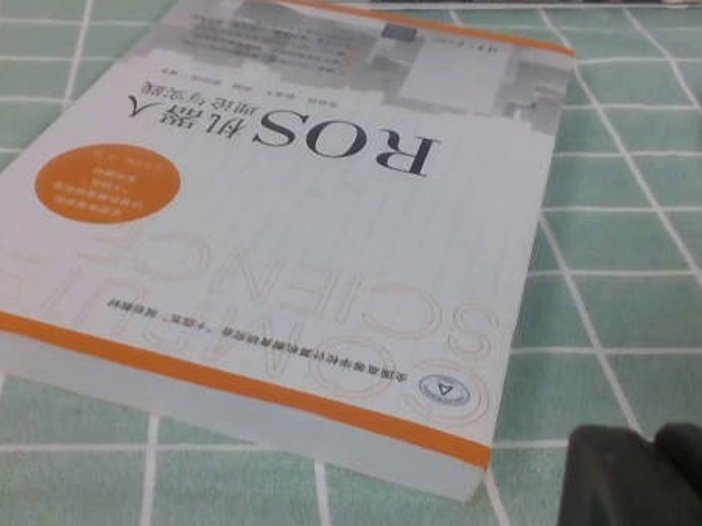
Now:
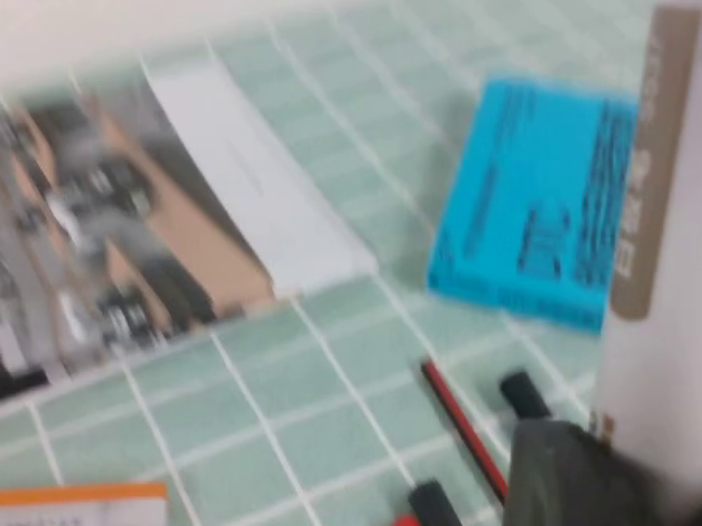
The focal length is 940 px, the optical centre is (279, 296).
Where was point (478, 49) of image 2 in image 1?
out of view
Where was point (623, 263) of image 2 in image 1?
out of view
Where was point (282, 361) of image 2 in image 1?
[691, 33]
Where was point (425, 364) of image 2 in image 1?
out of view
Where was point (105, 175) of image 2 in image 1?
out of view
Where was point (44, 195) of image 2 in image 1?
out of view
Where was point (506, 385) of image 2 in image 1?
out of view
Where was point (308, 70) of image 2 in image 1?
out of view
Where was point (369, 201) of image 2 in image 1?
out of view
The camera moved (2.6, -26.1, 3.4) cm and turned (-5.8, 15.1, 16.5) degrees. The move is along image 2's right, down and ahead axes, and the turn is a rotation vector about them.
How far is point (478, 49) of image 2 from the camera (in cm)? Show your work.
Match in image 1: out of view, so can't triangulate
Depth by eye ≈ 68.4 cm
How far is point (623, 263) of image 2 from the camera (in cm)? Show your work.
Match in image 1: out of view, so can't triangulate
Depth by eye ≈ 10.1 cm
